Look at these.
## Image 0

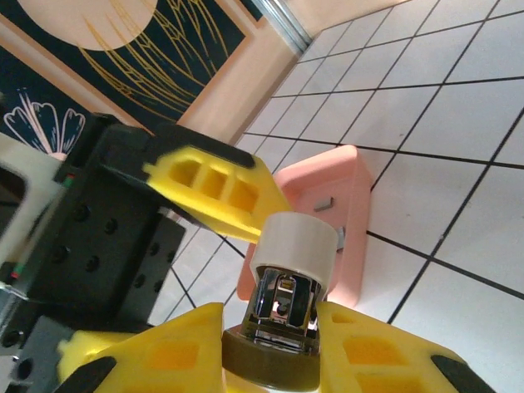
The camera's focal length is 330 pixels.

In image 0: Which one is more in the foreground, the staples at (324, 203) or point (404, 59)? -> the staples at (324, 203)
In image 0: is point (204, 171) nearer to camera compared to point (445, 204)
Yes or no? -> yes
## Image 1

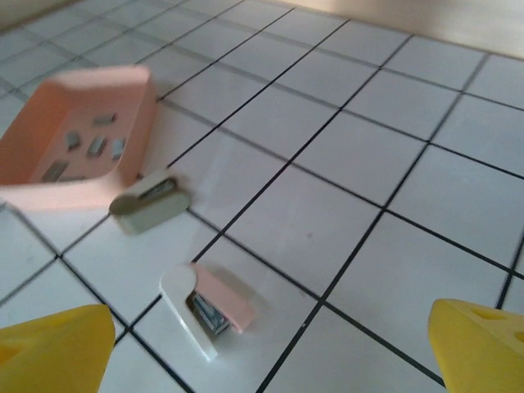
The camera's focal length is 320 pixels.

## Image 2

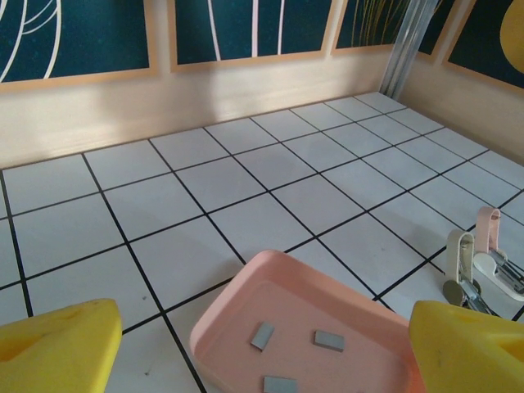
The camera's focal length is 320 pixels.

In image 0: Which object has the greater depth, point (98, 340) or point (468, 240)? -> point (468, 240)
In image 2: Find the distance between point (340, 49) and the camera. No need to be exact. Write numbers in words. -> sixty-eight centimetres
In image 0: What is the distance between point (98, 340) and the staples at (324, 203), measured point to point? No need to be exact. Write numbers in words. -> thirty-two centimetres
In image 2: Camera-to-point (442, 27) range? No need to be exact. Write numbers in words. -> seventy-two centimetres
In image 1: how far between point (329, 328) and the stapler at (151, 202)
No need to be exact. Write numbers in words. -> seventeen centimetres
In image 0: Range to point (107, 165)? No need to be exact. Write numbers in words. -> twelve centimetres
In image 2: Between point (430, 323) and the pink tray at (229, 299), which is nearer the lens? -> point (430, 323)
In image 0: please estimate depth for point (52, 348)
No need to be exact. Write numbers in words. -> eleven centimetres
